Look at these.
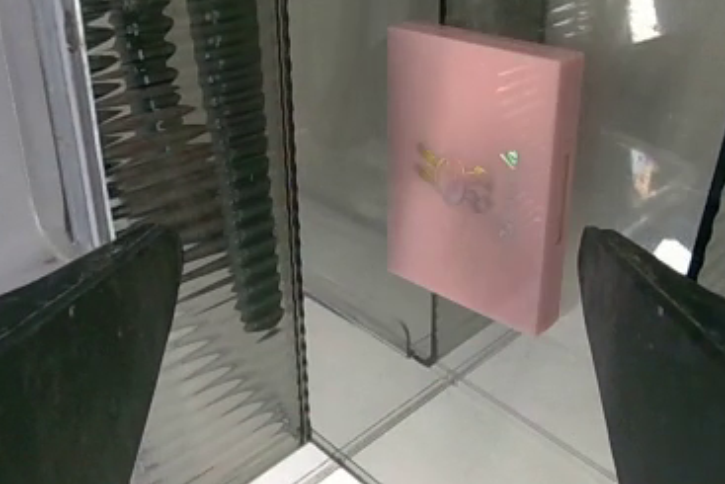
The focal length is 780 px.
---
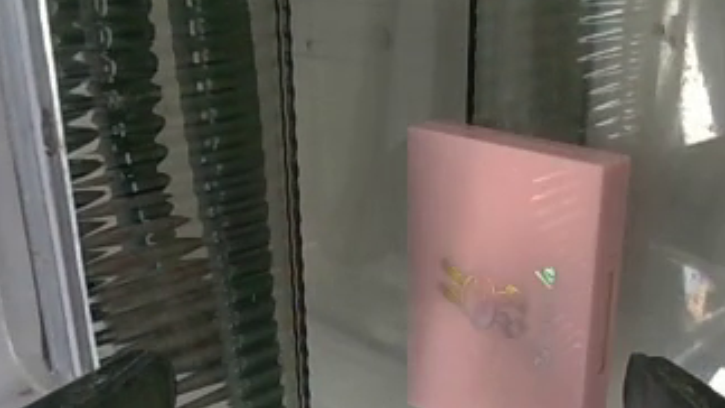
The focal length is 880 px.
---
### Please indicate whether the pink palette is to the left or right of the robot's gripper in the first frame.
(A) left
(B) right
B

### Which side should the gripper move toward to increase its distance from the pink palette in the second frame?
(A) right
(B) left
B

